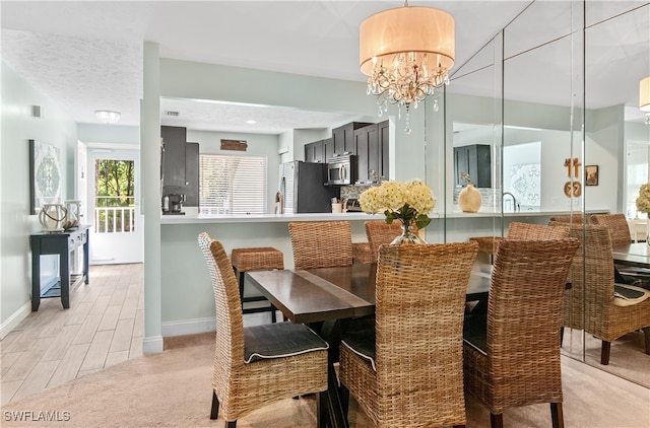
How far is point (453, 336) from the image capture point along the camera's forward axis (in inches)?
71.9

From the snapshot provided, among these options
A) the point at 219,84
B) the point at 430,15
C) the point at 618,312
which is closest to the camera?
the point at 430,15

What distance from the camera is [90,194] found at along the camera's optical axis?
7281 mm

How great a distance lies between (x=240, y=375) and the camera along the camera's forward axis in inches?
72.4

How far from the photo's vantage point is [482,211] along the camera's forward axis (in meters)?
4.50

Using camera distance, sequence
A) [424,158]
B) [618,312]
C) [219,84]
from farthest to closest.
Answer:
[424,158] → [219,84] → [618,312]

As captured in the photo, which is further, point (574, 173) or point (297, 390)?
point (574, 173)

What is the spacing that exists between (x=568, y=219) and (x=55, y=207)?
16.8ft

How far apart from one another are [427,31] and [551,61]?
173 centimetres

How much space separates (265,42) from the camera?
3.30 meters

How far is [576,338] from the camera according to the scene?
3252mm

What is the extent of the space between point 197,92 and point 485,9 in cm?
239

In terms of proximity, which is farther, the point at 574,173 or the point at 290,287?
the point at 574,173

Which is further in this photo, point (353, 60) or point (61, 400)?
point (353, 60)

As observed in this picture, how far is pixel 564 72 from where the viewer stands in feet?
10.9

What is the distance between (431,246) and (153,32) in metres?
2.61

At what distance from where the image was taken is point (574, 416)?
2309mm

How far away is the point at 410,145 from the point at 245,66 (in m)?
1.95

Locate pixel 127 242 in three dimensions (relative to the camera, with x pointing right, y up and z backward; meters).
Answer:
(-3.52, -0.52, -7.43)

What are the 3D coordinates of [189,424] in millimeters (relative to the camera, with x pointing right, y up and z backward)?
(-712, -1107, -2191)

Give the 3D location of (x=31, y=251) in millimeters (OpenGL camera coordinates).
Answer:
(-3039, -384, -4328)

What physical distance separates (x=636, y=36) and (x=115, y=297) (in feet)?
18.3

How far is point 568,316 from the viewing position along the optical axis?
329 centimetres
